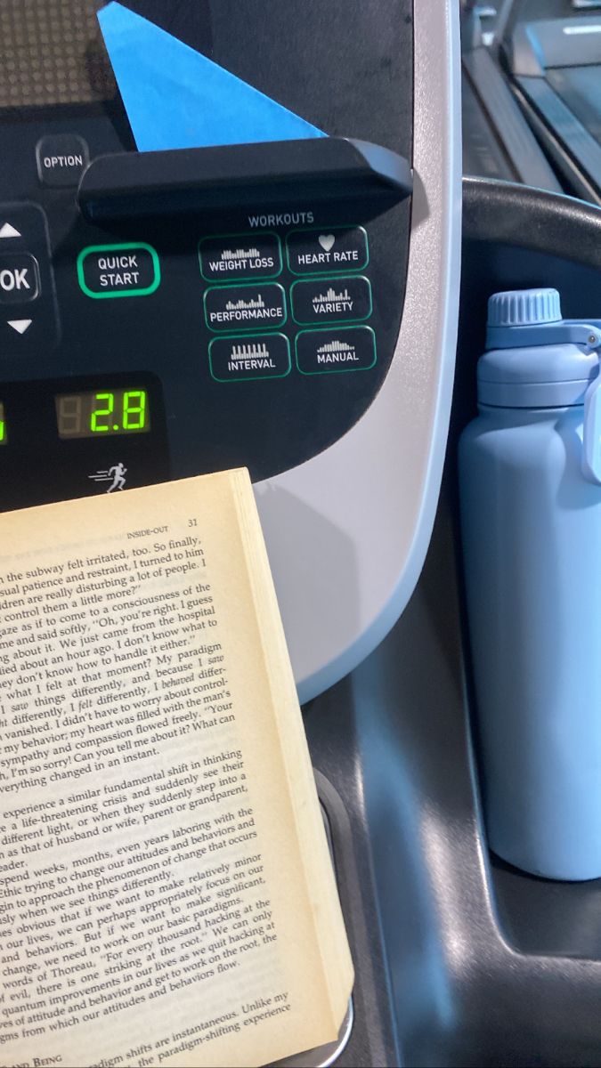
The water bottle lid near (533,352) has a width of 5 centimetres.
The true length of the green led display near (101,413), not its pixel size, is 4 centimetres.
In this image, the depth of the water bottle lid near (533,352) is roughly 54 centimetres.
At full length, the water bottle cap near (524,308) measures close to 3 centimetres.
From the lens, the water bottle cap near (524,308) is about 55 centimetres away.
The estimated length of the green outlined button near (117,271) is 3 centimetres.
